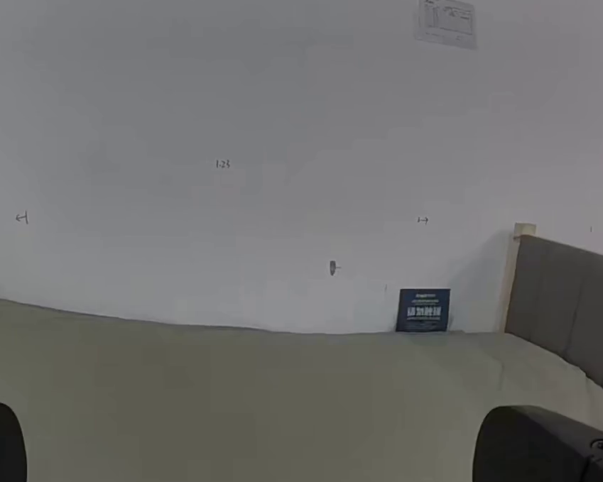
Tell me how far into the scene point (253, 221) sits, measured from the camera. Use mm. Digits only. 1161
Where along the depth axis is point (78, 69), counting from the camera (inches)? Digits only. 40.1
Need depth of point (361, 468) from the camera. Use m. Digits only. 0.576
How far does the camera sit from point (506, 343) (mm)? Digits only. 1073
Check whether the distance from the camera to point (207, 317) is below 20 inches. Nope
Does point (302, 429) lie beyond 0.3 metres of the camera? Yep
